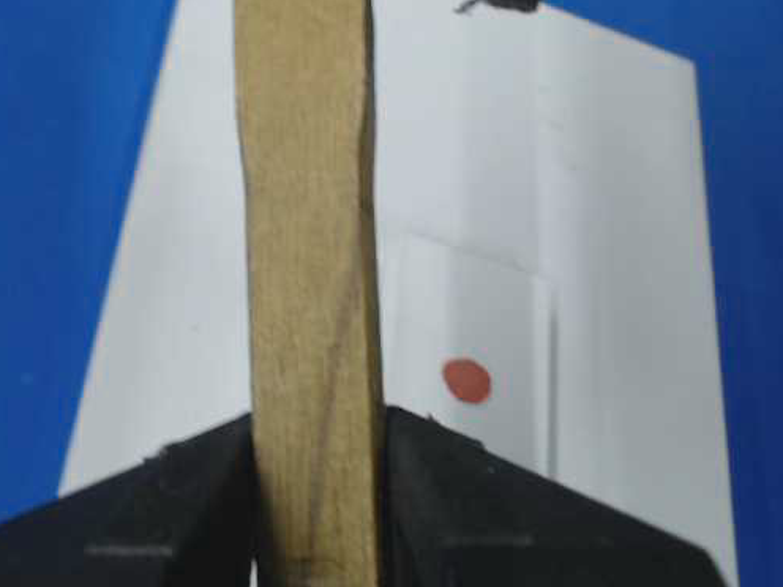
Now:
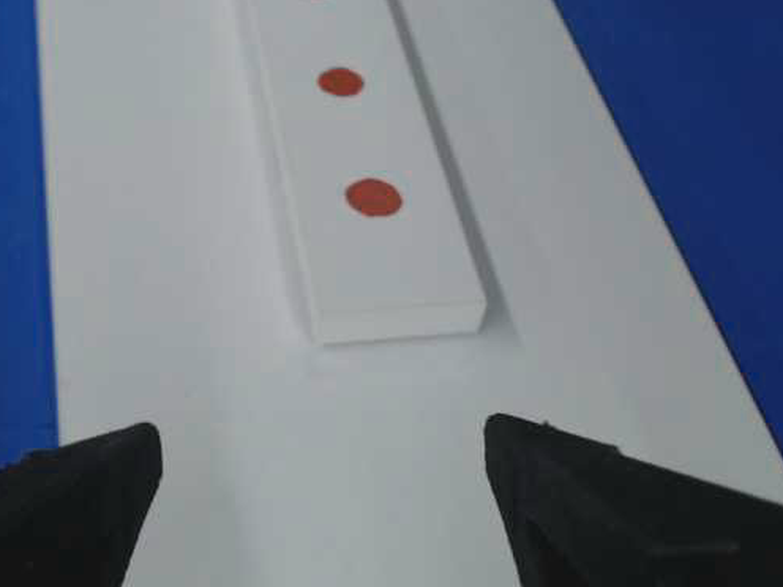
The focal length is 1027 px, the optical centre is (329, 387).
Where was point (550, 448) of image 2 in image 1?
on the gripper
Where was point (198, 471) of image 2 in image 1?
out of view
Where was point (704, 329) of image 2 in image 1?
out of view
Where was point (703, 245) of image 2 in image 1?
out of view
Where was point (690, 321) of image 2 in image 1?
out of view
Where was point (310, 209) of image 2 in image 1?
out of view
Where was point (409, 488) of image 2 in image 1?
out of view
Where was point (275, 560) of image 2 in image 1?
out of view
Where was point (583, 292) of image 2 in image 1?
out of view
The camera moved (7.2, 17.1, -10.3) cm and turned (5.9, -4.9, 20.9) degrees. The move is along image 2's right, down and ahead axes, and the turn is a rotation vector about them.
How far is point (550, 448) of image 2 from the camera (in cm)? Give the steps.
Same point in image 1: it moves with the camera, so can't triangulate
Estimated depth ~ 12.8 cm
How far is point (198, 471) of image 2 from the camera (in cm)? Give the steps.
Same point in image 1: out of view, so can't triangulate
Estimated depth ~ 31.0 cm
